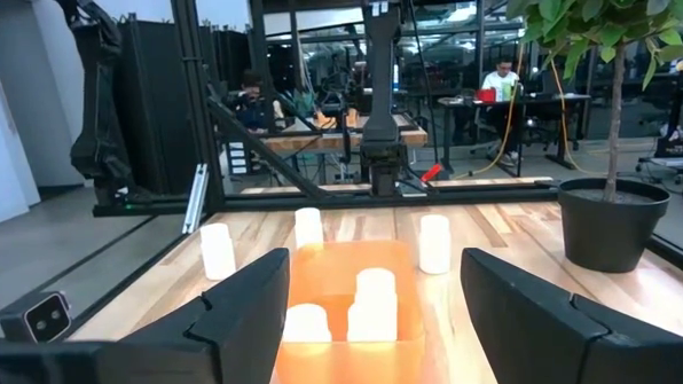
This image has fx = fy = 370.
If we only count the gripper's forward direction, how far is the orange basket at pixel (336, 373) from the fingertips, in mm? Tell me briefly.
Answer: Roughly 127 mm.
To get my fingers lined up with the orange basket at pixel (336, 373), which way and how far do I move sideways, in mm? Tell me briefly.
Answer: Just about 20 mm left.
For the orange basket at pixel (336, 373), give the up-or-down offset from the gripper's boresight in the wrist image. (Unit: mm) Answer in a sentence.
Answer: Move 165 mm down.
